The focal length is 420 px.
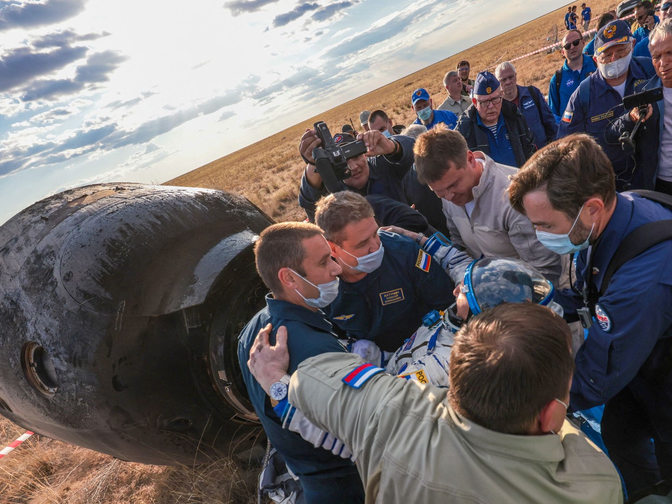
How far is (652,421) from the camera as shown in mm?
2189

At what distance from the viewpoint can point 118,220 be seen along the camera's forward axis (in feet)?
9.86

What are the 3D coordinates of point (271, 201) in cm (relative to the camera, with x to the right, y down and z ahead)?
(-248, -194, 1633)

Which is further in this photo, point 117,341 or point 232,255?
point 232,255

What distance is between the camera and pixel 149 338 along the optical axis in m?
2.83

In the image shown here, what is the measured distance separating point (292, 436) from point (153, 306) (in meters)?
1.31

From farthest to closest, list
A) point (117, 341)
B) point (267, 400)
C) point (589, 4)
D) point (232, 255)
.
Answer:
1. point (589, 4)
2. point (232, 255)
3. point (117, 341)
4. point (267, 400)

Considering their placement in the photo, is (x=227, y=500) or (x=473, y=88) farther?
(x=473, y=88)

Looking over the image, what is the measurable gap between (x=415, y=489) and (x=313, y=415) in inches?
20.5

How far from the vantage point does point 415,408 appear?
4.91 feet

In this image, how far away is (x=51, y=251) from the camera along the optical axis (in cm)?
285

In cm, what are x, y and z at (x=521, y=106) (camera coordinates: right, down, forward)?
(277, -218, 619)

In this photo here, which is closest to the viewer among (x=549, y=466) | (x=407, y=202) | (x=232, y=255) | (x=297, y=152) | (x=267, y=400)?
(x=549, y=466)

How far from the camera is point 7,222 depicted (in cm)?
321

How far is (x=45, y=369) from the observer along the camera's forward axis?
2.83m

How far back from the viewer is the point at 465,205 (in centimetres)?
344

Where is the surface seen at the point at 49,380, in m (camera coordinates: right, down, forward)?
(-1.88, 0.84, 2.83)

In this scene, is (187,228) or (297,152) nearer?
(187,228)

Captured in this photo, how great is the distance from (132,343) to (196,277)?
0.59 metres

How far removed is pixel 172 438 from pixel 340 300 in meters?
1.59

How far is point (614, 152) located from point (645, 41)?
3.39 meters

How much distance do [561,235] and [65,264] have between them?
3.00 m

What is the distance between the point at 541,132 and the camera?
20.0ft
